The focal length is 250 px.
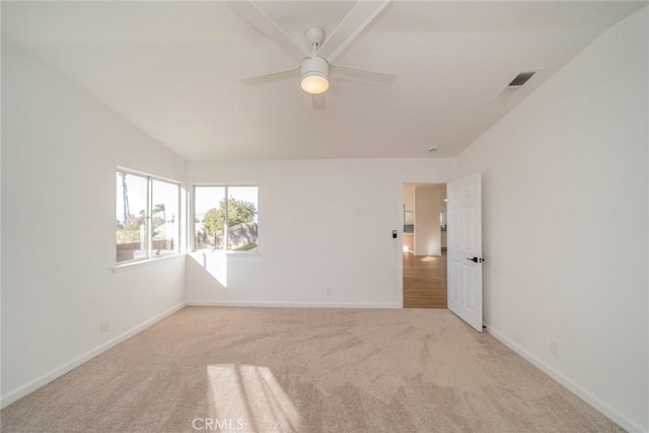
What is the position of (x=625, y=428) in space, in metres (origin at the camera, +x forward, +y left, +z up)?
(1.72, -2.09, -1.47)

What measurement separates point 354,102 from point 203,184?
311 cm

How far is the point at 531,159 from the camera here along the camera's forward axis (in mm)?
2561

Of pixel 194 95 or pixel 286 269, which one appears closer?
pixel 194 95

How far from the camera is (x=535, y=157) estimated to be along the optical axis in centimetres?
251

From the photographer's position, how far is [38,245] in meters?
2.17

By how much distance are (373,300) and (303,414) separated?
2558mm

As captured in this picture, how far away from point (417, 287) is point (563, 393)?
128 inches

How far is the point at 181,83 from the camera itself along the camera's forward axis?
2.49m

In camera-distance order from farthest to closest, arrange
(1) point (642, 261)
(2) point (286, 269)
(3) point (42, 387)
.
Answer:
1. (2) point (286, 269)
2. (3) point (42, 387)
3. (1) point (642, 261)

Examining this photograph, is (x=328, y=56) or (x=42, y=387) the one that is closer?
(x=328, y=56)

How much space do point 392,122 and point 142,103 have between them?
116 inches

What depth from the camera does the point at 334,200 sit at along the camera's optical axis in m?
4.34

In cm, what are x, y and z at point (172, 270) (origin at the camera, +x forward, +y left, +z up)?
(401, 245, -87)

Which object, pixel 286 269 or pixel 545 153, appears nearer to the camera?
pixel 545 153

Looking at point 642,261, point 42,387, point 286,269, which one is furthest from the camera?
point 286,269

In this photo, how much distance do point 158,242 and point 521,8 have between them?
4870 mm

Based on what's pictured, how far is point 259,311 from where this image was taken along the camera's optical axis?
13.3 ft

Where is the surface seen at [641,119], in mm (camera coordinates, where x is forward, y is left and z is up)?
(1659, -2123, 652)

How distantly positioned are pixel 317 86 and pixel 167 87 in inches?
73.9

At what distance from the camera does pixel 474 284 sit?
339 cm

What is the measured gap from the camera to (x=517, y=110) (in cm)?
273

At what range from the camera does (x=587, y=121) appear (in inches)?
78.7
